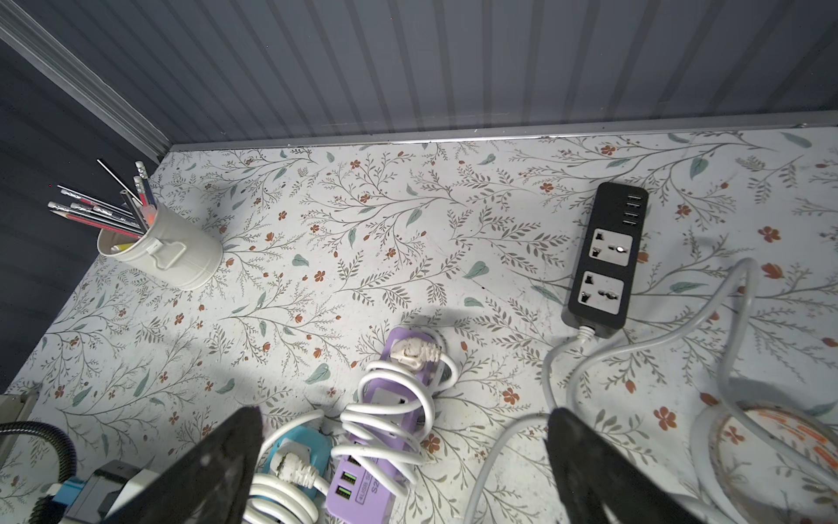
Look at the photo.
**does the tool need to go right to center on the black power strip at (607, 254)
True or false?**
true

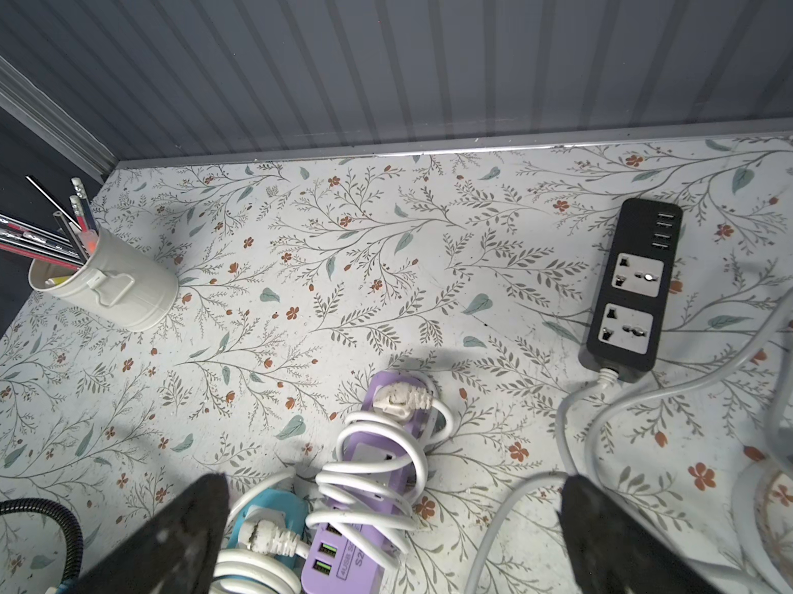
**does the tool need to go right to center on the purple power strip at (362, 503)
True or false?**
false

